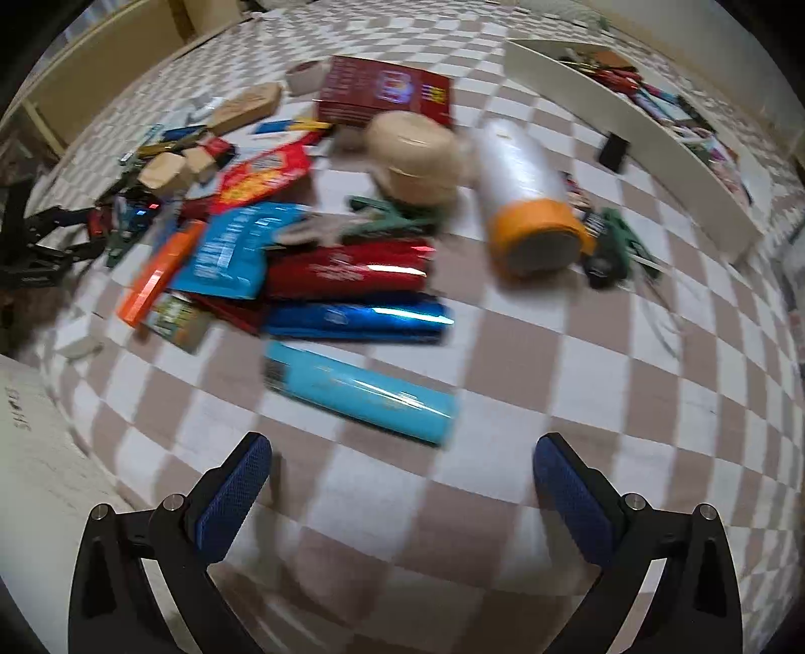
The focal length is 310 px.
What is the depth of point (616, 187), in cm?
17.0
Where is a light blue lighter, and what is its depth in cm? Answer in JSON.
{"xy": [360, 393], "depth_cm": 12.1}
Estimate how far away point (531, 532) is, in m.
0.104
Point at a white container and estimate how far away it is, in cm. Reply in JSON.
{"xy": [629, 146], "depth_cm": 17.8}
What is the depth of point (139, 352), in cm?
14.3
